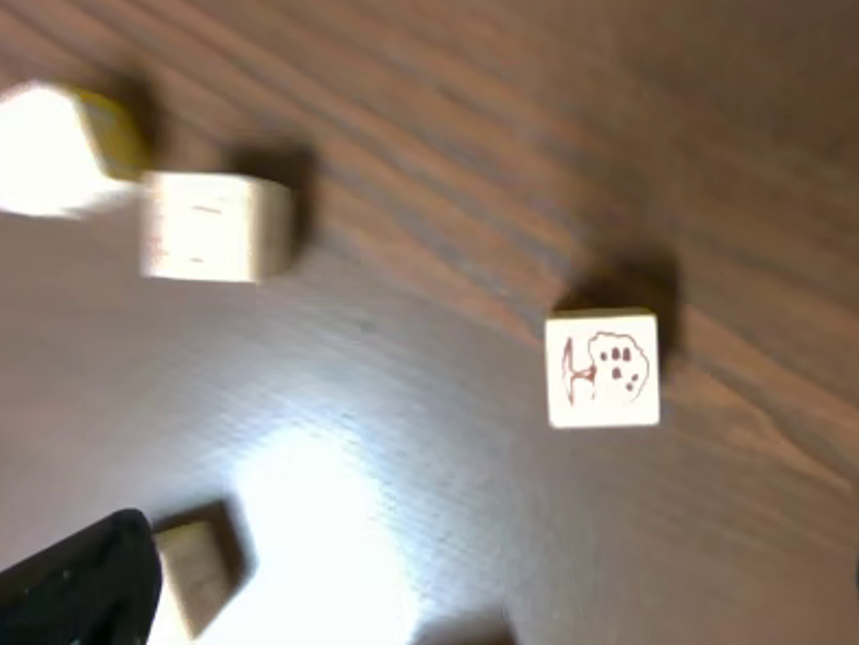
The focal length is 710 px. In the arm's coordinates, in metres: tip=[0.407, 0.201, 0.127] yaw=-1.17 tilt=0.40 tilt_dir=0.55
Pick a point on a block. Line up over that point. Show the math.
Block: at (599, 342)
Spot straight below the gripper: (523, 404)
Offset right in the image ≈ 0.023 m
Offset up in the image ≈ 0.023 m
Image right, in the arm's axes = (cos(yaw), sin(yaw)) = (cos(-1.17), sin(-1.17)) = (0.390, -0.921)
Image up, in the arm's axes = (-sin(yaw), cos(yaw)) = (0.921, 0.390)
Move = offset right · image right + offset up · image up = 0.023 · (0.390, -0.921) + 0.023 · (0.921, 0.390) = (0.030, -0.012) m
Goal = tip + move = (0.407, 0.201) + (0.030, -0.012) = (0.437, 0.189) m
Length of the move = √(0.030² + (-0.012)²) = 0.032 m
Already lined up (within 0.02 m)? 0.032 ≥ 0.02, so no
